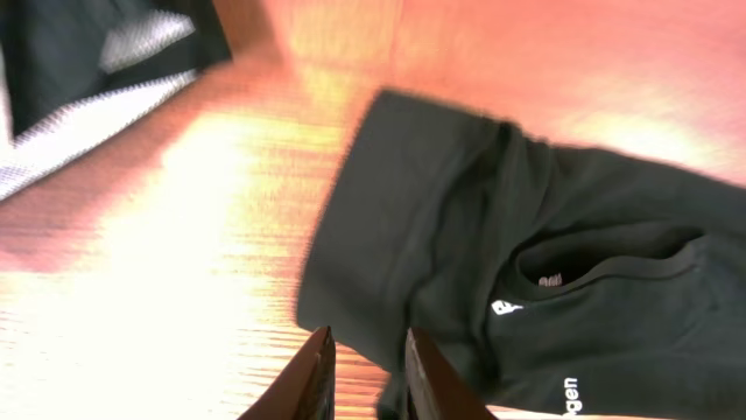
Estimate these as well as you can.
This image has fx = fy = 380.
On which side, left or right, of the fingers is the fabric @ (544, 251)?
Right

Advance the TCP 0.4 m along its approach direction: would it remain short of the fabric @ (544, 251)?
No

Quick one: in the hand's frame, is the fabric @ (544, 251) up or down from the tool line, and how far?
Down by 0.068 m

